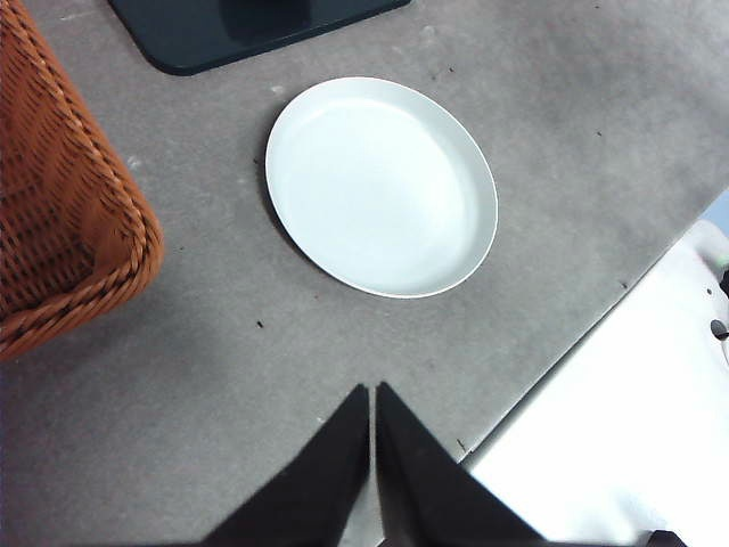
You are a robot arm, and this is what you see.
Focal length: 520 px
Input: Is pixel (22, 104) out past 0.1 meters from the camera? True or false?
Output: True.
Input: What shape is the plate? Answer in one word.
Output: Round
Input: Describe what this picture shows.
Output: A pale plate sits on a grey surface beside a brown woven basket, with part of a dark flat object at the top and a black gripper at the bottom.
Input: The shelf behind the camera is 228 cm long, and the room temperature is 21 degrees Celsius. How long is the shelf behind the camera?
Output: 228 cm
Input: Is the plate @ (382, 184) more distant from the camera than 0.2 meters? True or false?
Output: True.
Input: Please identify which of pixel (71, 299) and pixel (66, 228) is nearest the camera. Reply in plain English.
Output: Pixel (71, 299), by the look of it.
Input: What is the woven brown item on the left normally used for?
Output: Holding or carrying things
